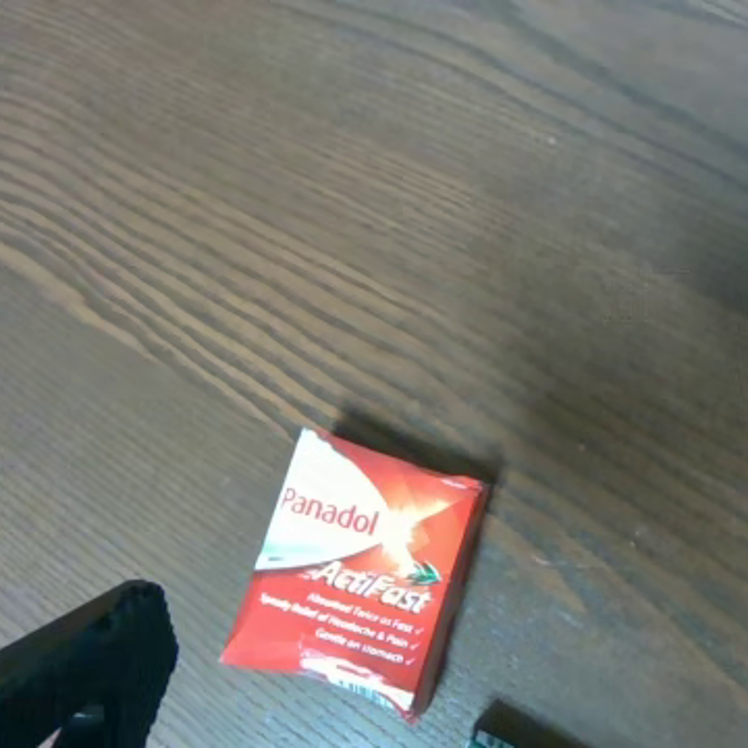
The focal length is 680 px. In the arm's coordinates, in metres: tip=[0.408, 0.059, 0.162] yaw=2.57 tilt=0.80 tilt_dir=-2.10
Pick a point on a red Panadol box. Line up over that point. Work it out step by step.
Red Panadol box: pixel (348, 611)
Going straight down, the gripper lands at: (493, 615)
Error right in the picture ~ -0.048 m
Error up in the picture ~ 0.000 m
Picture right, in the arm's axes = (cos(yaw), sin(yaw)) = (cos(2.57), sin(2.57)) = (-0.841, 0.541)
Picture up, in the arm's axes = (-sin(yaw), cos(yaw)) = (-0.541, -0.841)
Move = error right * picture right + error up * picture up = -0.048 * (-0.841, 0.541) + 0.000 * (-0.541, -0.841) = (0.040, -0.026) m
New position = tip + move = (0.408, 0.059) + (0.040, -0.026) = (0.448, 0.033) m
Distance to move = sqrt(0.040**2 + (-0.026)**2) = 0.048 m
Lined up before the move (within 0.02 m)? 0.048 >= 0.02, so no
